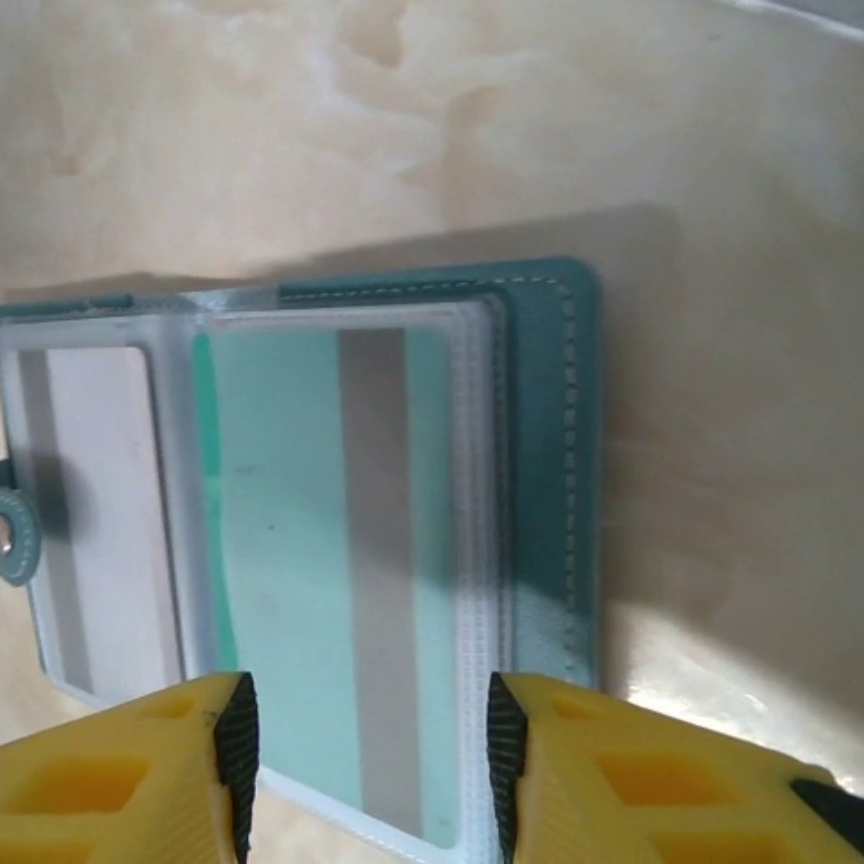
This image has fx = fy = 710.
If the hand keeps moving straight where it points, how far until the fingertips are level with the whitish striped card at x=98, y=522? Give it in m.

0.067 meters.

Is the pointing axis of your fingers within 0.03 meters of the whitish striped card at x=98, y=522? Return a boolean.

False

